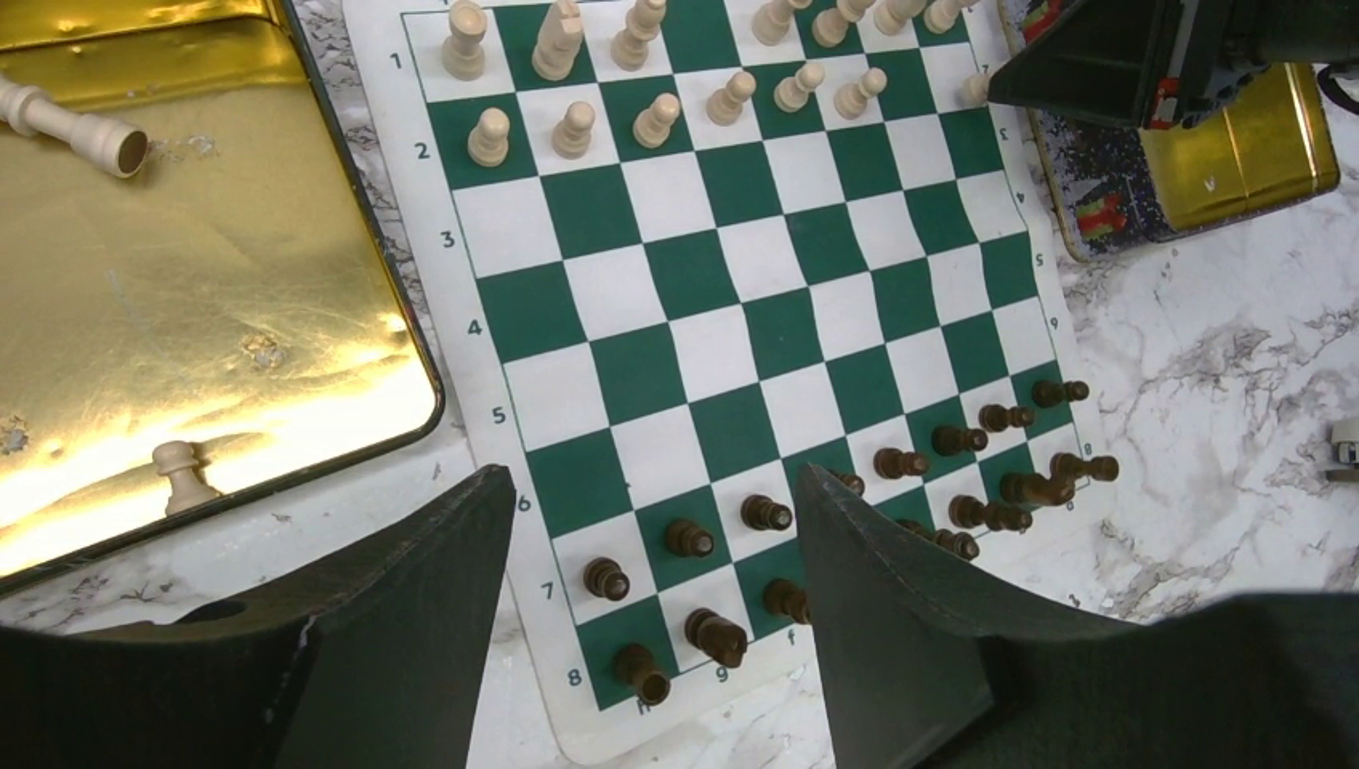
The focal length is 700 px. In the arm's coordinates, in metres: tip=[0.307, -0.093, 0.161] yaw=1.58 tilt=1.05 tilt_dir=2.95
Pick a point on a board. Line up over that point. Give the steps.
Board: pixel (689, 322)
Where the gripper would land: (543, 486)
Offset right in the picture ~ 0.063 m
Offset up in the picture ~ 0.072 m
Picture right, in the arm's axes = (cos(yaw), sin(yaw)) = (cos(1.58), sin(1.58)) = (-0.009, 1.000)
Picture up, in the arm's axes = (-sin(yaw), cos(yaw)) = (-1.000, -0.009)
Move = offset right * picture right + offset up * picture up = 0.063 * (-0.009, 1.000) + 0.072 * (-1.000, -0.009) = (-0.073, 0.062) m
Target = tip + move = (0.307, -0.093) + (-0.073, 0.062) = (0.234, -0.031) m
Length of the move = sqrt((-0.073)**2 + 0.062**2) = 0.096 m
Lined up before the move (within 0.02 m)? 0.096 >= 0.02, so no
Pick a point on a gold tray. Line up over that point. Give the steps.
Gold tray: pixel (209, 322)
Where the gripper would land: (543, 486)
Offset right in the picture ~ -0.121 m
Offset up in the picture ~ 0.057 m
Picture right, in the arm's axes = (cos(yaw), sin(yaw)) = (cos(1.58), sin(1.58)) = (-0.009, 1.000)
Picture up, in the arm's axes = (-sin(yaw), cos(yaw)) = (-1.000, -0.009)
Move = offset right * picture right + offset up * picture up = -0.121 * (-0.009, 1.000) + 0.057 * (-1.000, -0.009) = (-0.056, -0.122) m
Target = tip + move = (0.307, -0.093) + (-0.056, -0.122) = (0.251, -0.215) m
Length of the move = sqrt((-0.056)**2 + (-0.122)**2) = 0.134 m
Lined up before the move (within 0.02 m)? 0.134 >= 0.02, so no
